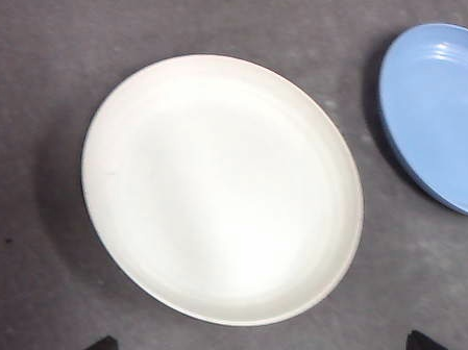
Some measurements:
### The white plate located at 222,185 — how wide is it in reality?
20.3 centimeters.

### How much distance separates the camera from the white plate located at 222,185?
35.2 centimeters.

